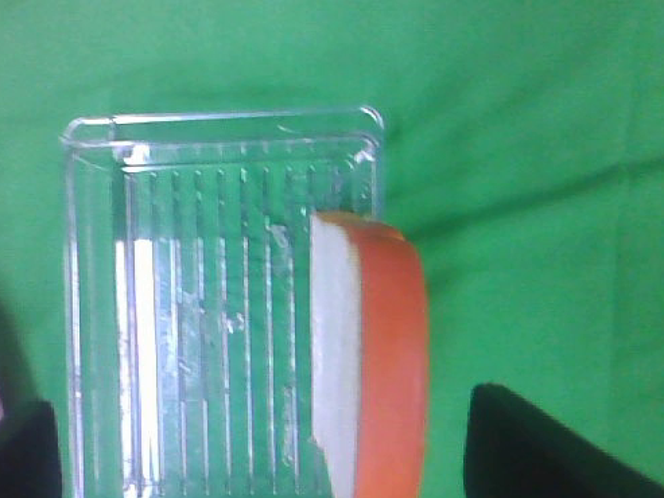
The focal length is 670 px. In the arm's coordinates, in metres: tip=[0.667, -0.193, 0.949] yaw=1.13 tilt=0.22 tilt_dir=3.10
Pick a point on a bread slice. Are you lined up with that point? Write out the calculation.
Bread slice: pixel (369, 321)
Where the gripper would land: (279, 262)
Offset right in the image: about 0.029 m
Offset up in the image: about 0.004 m
Image right, in the arm's axes = (cos(yaw), sin(yaw)) = (cos(1.13), sin(1.13)) = (0.427, 0.904)
Image up, in the arm's axes = (-sin(yaw), cos(yaw)) = (-0.904, 0.427)
Move = offset right * image right + offset up * image up = 0.029 * (0.427, 0.904) + 0.004 * (-0.904, 0.427) = (0.009, 0.028) m
New position = tip + move = (0.667, -0.193) + (0.009, 0.028) = (0.676, -0.165) m
Length of the move = sqrt(0.009^2 + 0.028^2) = 0.029 m
Lined up (within 0.02 m)? 0.029 >= 0.02, so no
